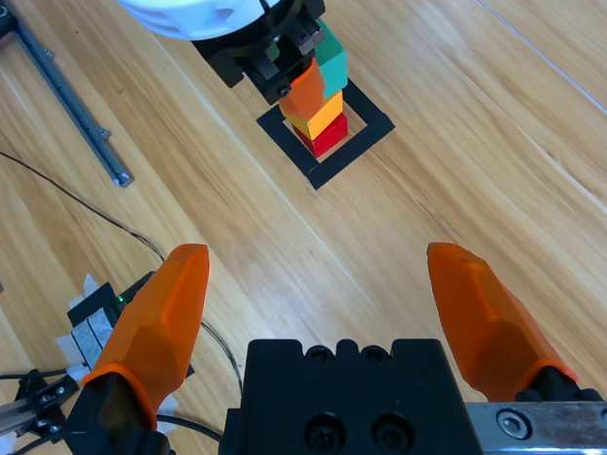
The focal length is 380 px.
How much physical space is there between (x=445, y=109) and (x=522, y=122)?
73 millimetres

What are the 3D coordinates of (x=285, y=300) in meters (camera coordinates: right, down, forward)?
(-0.018, 0.070, 0.367)

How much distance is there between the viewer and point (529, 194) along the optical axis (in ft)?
1.159

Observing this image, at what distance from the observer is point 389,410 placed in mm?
68

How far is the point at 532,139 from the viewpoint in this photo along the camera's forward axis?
36.2 cm

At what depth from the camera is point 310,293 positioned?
36.5 centimetres

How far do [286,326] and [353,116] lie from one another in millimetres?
220

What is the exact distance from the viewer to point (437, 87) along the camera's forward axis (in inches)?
15.16

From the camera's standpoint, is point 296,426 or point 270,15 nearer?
point 296,426

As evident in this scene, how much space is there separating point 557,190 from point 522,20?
0.179 meters

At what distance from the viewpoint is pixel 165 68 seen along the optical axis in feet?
1.421

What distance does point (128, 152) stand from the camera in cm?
42.0

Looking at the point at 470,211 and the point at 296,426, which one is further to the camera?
the point at 470,211

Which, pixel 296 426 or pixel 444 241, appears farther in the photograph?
pixel 444 241

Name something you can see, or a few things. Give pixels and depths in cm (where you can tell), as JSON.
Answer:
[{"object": "metal rail", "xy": [61, 86], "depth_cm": 43.1}, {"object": "green cube", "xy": [331, 51], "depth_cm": 24.1}, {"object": "yellow cube", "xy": [321, 116]}, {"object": "rectangular block", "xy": [329, 137], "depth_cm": 36.3}]

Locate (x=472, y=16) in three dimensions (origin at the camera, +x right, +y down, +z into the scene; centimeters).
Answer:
(17.5, -21.8, 39.4)

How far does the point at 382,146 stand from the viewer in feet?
1.252

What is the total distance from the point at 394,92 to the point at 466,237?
162 mm
